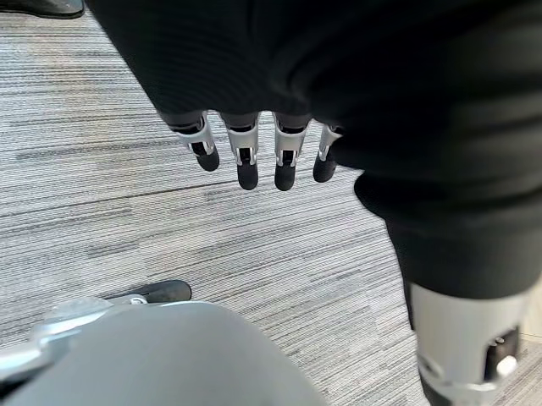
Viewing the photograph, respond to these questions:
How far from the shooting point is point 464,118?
0.043 metres

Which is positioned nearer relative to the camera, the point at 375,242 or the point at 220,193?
the point at 220,193

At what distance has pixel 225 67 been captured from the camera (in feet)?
0.199

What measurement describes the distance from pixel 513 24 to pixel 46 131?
60.3 centimetres

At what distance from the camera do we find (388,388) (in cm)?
69.9

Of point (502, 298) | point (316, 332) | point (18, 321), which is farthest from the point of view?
point (316, 332)

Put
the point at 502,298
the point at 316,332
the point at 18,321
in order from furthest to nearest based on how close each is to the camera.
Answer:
the point at 316,332
the point at 18,321
the point at 502,298

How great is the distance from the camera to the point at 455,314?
6.0cm

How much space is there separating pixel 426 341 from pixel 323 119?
62 millimetres

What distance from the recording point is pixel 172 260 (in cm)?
50.6

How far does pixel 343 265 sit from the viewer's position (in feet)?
2.219

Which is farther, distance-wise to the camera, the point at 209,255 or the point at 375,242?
the point at 375,242

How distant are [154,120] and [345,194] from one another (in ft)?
1.571

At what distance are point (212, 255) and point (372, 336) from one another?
0.471 metres

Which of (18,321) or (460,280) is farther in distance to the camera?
(18,321)

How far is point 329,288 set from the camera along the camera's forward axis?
65.0 centimetres

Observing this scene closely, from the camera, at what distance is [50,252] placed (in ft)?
1.437

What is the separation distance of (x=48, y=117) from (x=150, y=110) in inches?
6.35

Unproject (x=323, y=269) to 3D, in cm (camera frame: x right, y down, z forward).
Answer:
(11.6, 12.2, 64.8)

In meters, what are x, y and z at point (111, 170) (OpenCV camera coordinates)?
(-0.297, -0.089, 0.481)

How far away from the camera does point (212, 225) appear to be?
21.43 inches

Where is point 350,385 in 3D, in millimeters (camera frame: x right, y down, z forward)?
(179, 402, 648)

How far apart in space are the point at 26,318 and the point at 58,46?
18.34 inches
